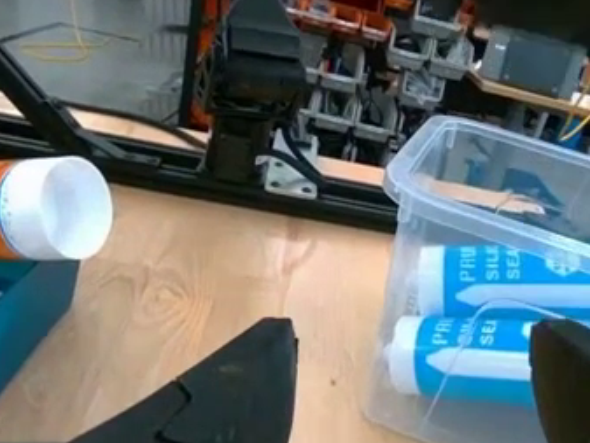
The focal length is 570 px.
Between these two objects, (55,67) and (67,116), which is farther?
(55,67)

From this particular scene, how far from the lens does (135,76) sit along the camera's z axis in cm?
343.7

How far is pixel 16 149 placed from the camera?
0.535 meters

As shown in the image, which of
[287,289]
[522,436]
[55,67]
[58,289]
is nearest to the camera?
[522,436]

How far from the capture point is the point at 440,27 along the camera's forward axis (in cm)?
201.5

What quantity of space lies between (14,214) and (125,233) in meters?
0.203

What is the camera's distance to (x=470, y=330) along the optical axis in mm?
281

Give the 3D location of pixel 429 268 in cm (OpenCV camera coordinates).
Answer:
(6.5, 2.3, 26.4)

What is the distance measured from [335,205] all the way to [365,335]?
0.580 feet

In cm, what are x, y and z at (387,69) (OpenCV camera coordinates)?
(36.2, -58.4, 215.6)

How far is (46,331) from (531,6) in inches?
12.33

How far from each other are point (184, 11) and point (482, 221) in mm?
2695

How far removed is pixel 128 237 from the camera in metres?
0.463

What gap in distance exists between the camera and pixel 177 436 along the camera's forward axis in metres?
0.060

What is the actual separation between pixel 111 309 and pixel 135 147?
9.47 inches

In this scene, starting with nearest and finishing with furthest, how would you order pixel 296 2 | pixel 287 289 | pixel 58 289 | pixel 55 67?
pixel 58 289
pixel 287 289
pixel 296 2
pixel 55 67

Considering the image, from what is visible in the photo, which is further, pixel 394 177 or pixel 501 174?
pixel 501 174

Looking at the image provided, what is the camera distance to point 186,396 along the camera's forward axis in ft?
0.229

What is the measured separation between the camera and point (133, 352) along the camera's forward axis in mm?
346

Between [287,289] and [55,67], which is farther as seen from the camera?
[55,67]

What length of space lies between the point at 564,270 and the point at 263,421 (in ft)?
0.735

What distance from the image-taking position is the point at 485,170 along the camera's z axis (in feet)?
1.257

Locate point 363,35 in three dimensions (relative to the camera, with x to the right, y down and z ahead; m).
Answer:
(0.255, -0.677, 2.061)
